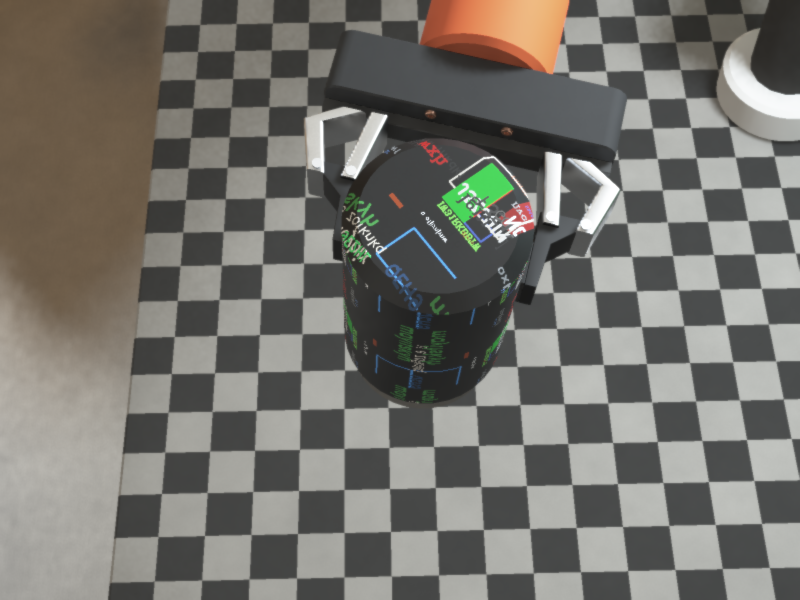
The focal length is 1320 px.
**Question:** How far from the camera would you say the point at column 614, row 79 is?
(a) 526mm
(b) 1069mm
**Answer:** b

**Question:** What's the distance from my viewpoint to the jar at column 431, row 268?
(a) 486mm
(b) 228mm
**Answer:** a

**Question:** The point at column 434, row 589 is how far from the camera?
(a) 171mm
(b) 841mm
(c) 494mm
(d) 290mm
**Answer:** b

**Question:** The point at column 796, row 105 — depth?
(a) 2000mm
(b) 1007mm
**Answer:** b

